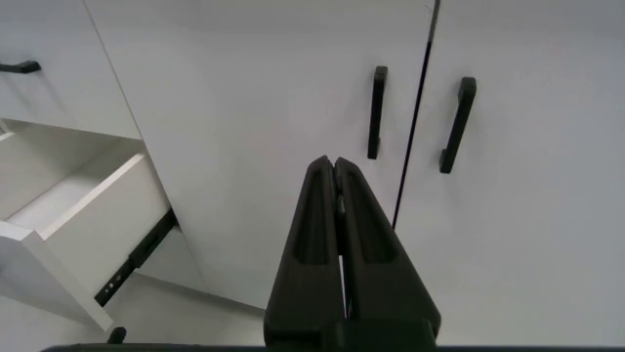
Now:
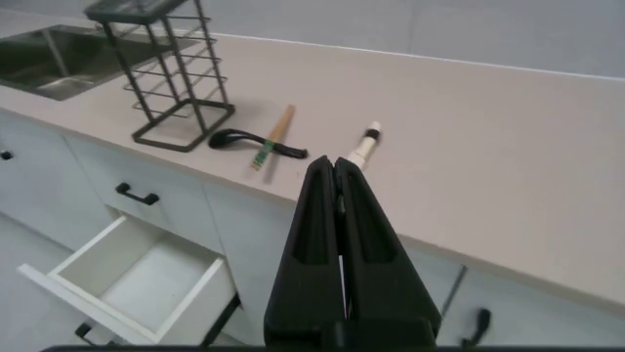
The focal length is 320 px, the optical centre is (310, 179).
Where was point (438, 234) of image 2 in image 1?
out of view
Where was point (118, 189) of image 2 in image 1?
out of view
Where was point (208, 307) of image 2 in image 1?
[125, 215]
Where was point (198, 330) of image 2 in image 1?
[113, 245]
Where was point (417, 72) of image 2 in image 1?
out of view
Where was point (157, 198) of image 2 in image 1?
[37, 67]
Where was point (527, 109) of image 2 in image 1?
out of view
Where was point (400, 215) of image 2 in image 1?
out of view
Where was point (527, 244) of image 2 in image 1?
out of view
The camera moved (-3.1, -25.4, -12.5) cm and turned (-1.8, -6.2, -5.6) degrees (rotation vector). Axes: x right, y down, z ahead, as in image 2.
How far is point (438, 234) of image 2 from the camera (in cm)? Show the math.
Match in image 1: out of view, so can't triangulate
Depth ≈ 37.2 cm
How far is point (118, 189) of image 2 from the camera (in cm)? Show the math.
Match in image 1: out of view, so can't triangulate
Depth ≈ 63.9 cm
